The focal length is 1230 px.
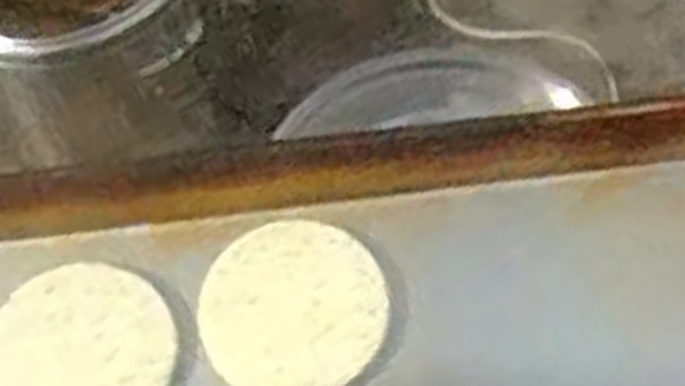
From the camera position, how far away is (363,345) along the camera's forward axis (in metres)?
0.629

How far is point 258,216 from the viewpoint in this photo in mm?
674

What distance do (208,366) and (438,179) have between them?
0.530 feet

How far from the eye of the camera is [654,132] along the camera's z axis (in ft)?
2.144

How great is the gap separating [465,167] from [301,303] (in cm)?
11.8

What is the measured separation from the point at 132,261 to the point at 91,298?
2.9 cm

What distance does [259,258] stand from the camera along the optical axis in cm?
66.1

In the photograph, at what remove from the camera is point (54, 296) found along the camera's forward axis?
65.4 cm

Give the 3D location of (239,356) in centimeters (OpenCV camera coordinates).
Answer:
(-5.3, 8.5, 63.8)

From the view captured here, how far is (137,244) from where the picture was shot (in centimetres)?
66.3

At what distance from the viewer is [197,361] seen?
639 millimetres

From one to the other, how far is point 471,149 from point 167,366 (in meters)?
0.201

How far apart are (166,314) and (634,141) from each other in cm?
26.6

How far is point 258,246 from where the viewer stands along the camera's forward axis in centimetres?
66.5

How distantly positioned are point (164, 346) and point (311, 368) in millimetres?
79

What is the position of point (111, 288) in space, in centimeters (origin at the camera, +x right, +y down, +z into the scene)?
(-12.3, 5.1, 65.3)

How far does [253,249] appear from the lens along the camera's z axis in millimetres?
664

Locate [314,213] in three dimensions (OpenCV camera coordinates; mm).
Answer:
(-15, 11, 677)
